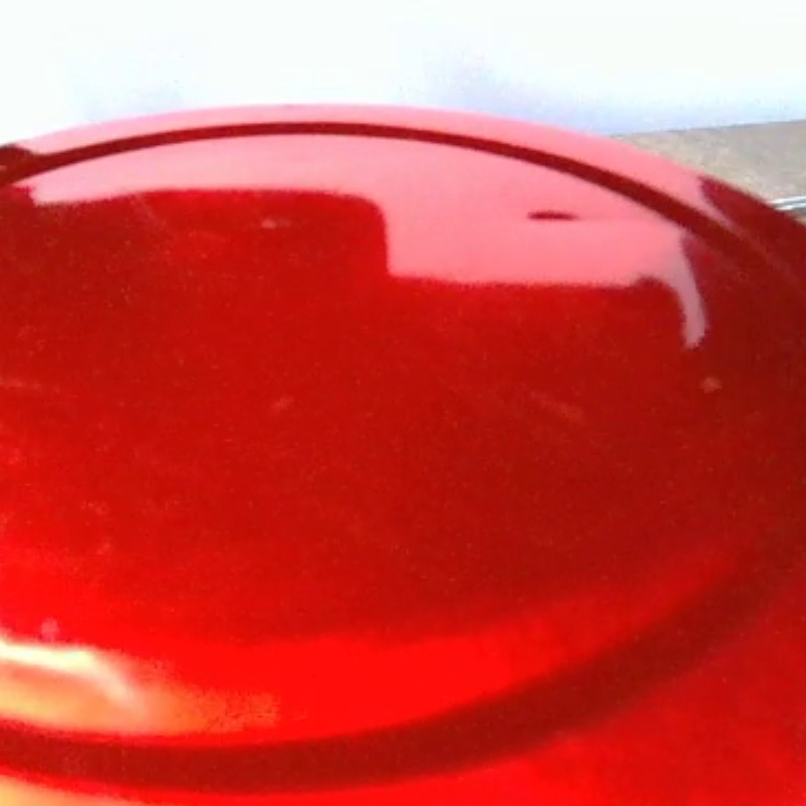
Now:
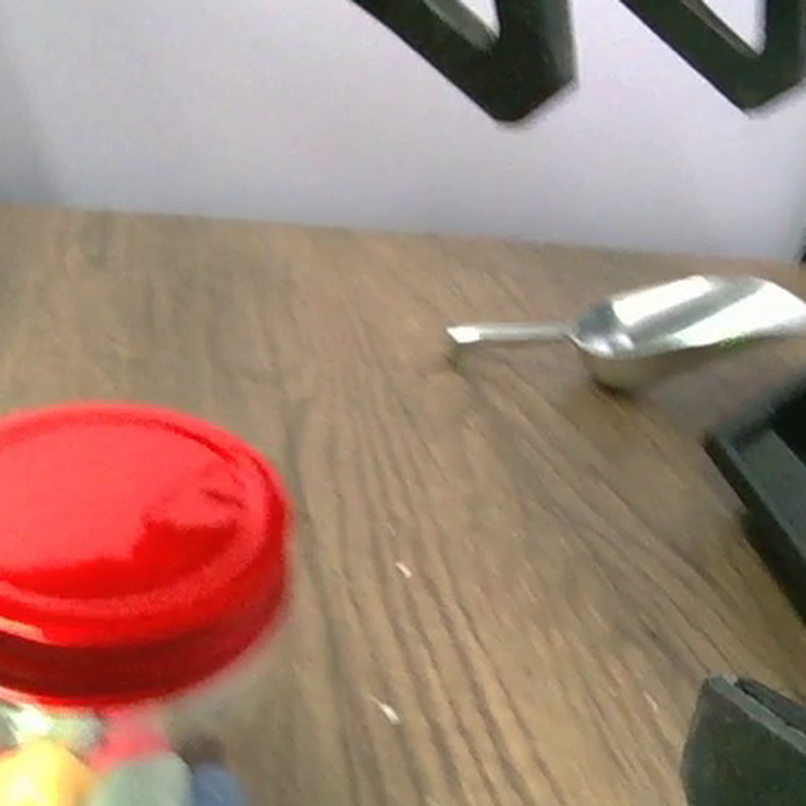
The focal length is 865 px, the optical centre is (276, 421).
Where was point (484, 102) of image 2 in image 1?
moved
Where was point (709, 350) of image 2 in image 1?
out of view
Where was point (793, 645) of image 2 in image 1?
out of view
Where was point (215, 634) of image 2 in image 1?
moved
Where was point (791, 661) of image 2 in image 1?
out of view
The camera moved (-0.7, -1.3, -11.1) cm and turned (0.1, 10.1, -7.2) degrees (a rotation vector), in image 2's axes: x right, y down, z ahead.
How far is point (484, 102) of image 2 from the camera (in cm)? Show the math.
Same point in image 1: it moved, so can't triangulate
Depth ≈ 16.2 cm
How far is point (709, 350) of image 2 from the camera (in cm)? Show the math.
Same point in image 1: out of view, so can't triangulate
Depth ≈ 43.3 cm
